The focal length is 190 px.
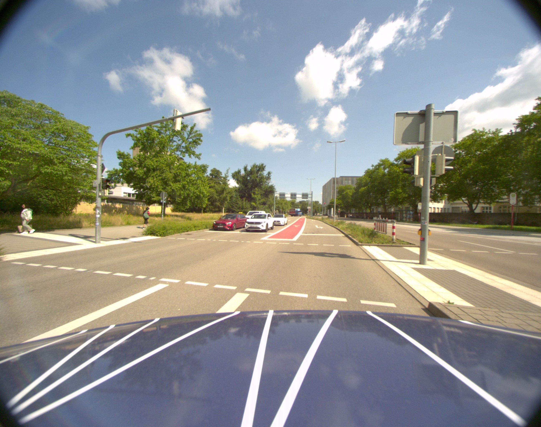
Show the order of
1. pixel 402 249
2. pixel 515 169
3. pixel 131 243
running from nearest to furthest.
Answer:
pixel 402 249 < pixel 131 243 < pixel 515 169

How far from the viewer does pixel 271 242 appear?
10778mm

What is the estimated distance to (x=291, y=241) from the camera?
1117 centimetres

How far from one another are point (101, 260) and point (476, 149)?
48.9 m

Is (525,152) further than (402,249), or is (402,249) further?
(525,152)

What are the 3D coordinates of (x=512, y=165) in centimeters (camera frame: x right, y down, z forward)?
(3599, -750, 2837)

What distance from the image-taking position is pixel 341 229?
1659 centimetres

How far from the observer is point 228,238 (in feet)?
39.9

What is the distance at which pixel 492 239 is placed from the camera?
1282 centimetres

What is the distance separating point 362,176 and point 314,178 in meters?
14.5

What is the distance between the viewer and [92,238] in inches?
428

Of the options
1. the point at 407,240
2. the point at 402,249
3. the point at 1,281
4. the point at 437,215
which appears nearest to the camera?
the point at 1,281

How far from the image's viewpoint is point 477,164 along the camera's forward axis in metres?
30.2

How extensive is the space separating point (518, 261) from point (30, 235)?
22.4 metres

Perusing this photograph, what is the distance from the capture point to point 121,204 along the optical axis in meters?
30.1

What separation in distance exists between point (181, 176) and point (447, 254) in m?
28.5

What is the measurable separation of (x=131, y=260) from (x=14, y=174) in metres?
8.32

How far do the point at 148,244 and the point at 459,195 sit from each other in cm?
5012

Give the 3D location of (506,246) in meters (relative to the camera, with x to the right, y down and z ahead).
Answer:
(11.94, 1.55, 9.66)

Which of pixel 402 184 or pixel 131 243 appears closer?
pixel 131 243

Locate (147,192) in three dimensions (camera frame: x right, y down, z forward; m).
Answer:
(-16.62, -3.05, 25.44)

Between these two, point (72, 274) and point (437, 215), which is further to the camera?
point (437, 215)

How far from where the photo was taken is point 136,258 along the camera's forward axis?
7128mm
